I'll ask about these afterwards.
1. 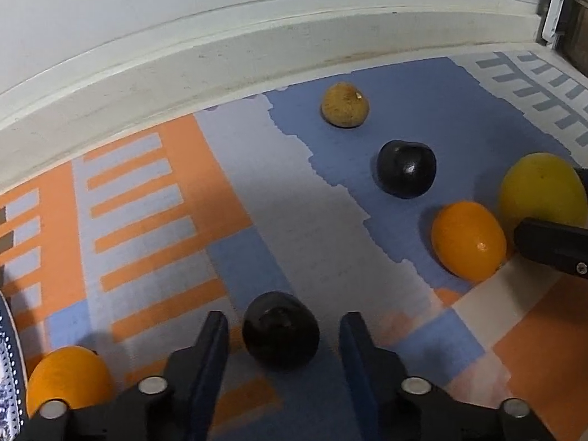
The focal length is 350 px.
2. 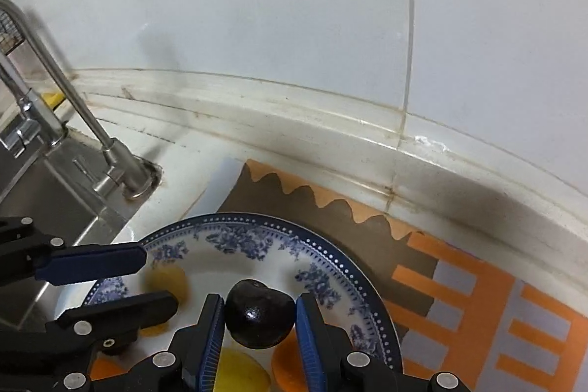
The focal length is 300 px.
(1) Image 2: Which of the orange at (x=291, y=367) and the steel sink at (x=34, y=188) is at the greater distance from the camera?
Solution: the steel sink
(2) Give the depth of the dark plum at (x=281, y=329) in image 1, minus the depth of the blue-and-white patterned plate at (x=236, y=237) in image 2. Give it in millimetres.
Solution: -92 millimeters
